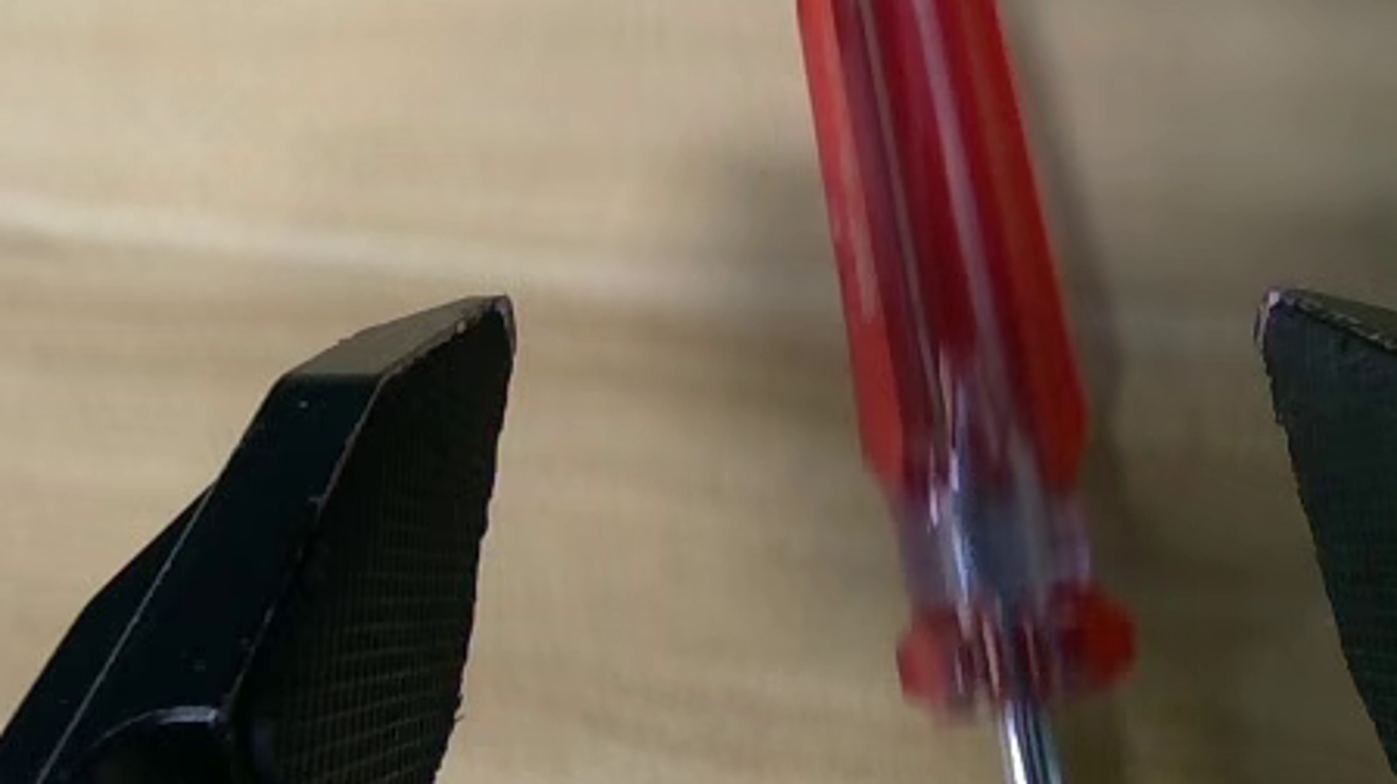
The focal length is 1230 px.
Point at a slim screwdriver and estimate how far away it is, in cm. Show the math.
Pixel: (941, 284)
Edges: (870, 465), (1088, 428)
Apparent span = √((1088 - 870)² + (465 - 428)²) = 221 px
Actual span ≈ 2.2 cm
Distance = focal length · actual span / apparent span = 1230 · 2.2 / 221 = 12.2 cm
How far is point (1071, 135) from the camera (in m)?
0.150
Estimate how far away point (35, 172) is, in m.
0.173
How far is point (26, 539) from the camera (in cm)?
15.4
